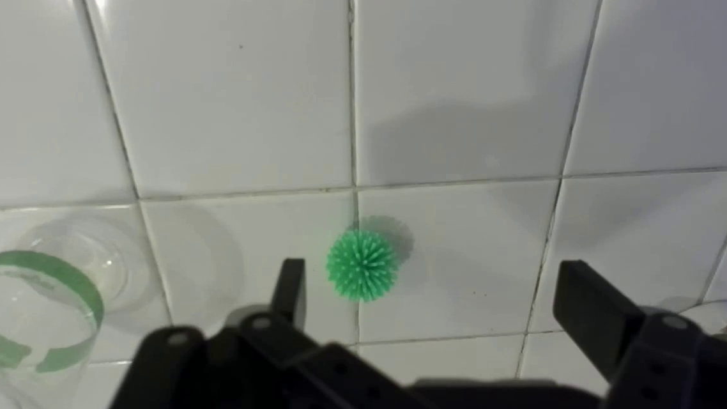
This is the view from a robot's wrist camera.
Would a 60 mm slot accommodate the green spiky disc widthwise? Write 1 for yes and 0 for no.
1

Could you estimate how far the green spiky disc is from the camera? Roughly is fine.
247 mm.

